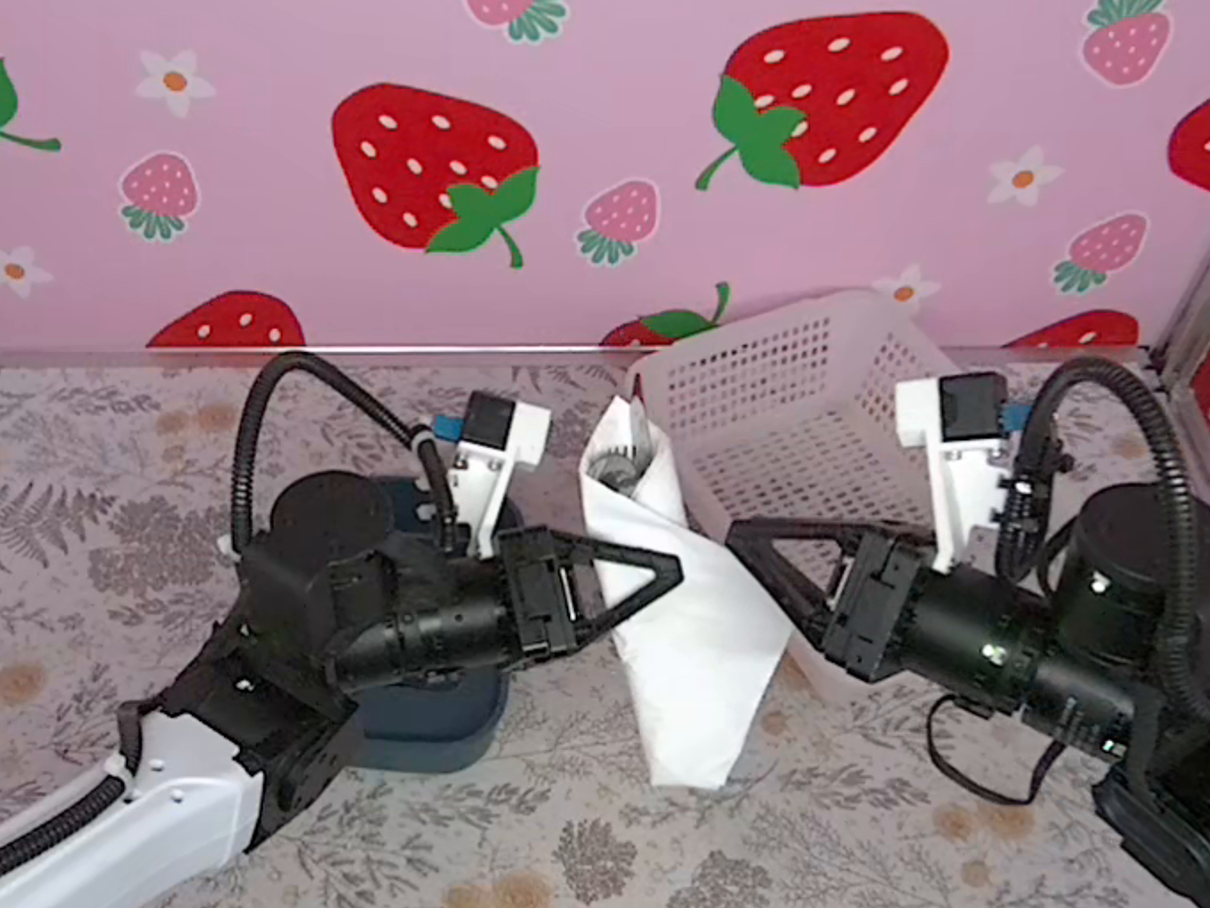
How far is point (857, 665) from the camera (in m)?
0.58
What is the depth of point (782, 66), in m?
1.06
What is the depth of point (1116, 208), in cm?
116.8
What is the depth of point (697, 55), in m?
1.05
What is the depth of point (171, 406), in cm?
121.2
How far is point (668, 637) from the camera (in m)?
0.69
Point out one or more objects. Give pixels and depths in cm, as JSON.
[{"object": "teal plastic tray", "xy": [436, 724], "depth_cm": 92.1}]
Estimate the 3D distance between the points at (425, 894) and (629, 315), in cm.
59.4
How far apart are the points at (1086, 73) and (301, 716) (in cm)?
85.1
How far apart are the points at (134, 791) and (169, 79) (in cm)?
69.8
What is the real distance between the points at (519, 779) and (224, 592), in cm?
29.6
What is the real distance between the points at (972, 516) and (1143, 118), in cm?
66.5
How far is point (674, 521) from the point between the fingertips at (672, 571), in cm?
2.8
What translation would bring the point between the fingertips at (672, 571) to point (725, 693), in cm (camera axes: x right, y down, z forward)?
2.6, 6.4, -1.8
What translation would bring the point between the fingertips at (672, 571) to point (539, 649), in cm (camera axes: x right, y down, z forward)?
-7.5, 3.4, -6.7
